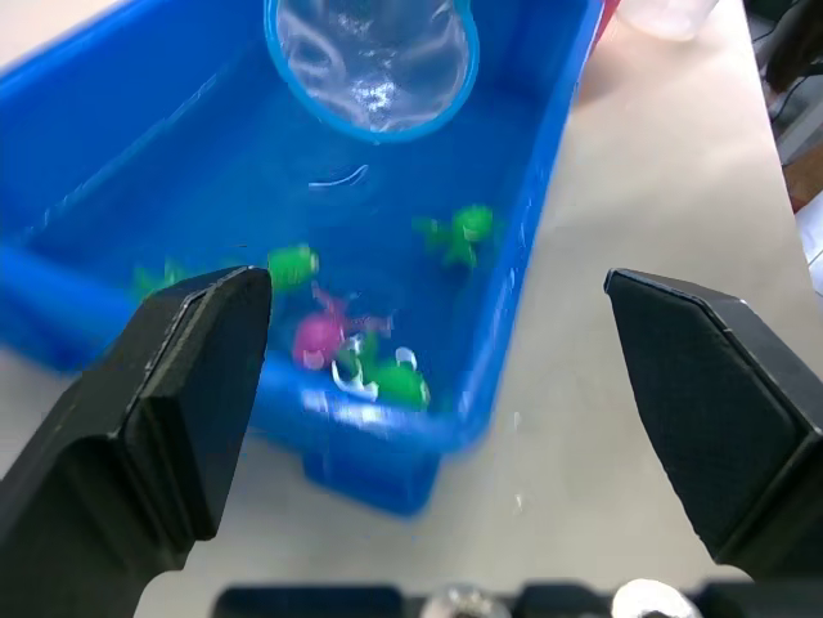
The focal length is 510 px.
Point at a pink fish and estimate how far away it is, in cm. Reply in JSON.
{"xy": [324, 328], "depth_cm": 19.4}
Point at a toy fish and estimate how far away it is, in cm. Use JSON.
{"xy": [472, 222], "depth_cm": 22.5}
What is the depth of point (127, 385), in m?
0.058
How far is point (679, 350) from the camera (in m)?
0.077
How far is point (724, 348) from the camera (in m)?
0.067
